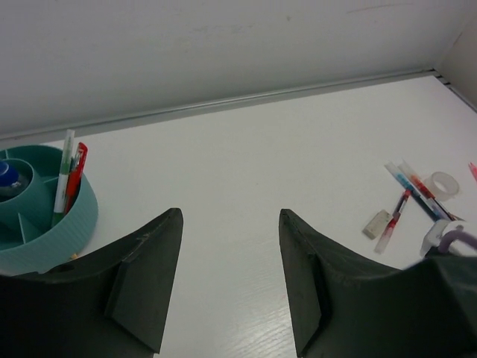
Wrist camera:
- gap fingertips the blue-capped bottle at 6,176 (millimeters): 287
- the red pen at 72,175 horizontal side vs hand: left
- end effector to the tan eraser at 377,224 axial (millimeters): 155
- distance, fingertips to the teal tub at 46,212 (millimeters): 297
- the tan eraser at 377,224 left or right of hand: right
